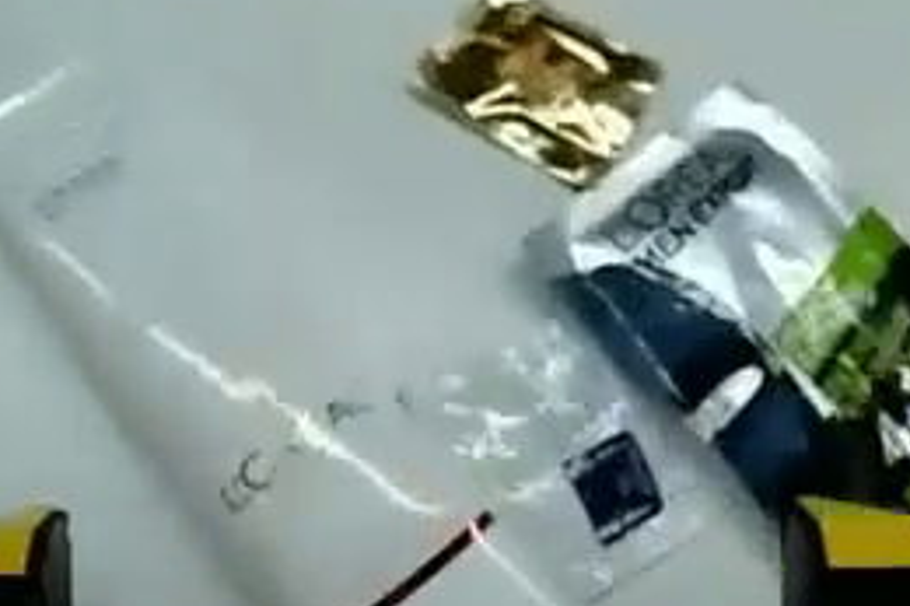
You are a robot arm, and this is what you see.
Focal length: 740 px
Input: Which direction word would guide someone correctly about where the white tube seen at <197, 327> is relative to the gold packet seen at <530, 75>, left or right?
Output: left
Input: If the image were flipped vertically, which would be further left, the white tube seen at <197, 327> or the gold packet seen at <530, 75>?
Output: the white tube
